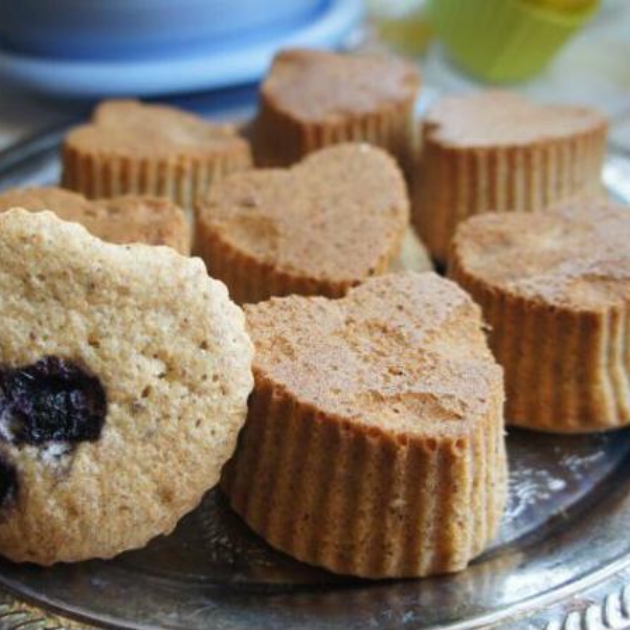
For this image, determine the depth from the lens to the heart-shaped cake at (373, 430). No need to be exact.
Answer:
31 centimetres
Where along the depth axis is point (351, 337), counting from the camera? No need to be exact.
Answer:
33 centimetres
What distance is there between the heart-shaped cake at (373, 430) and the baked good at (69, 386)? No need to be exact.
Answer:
6 centimetres
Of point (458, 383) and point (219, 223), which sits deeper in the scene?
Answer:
point (219, 223)
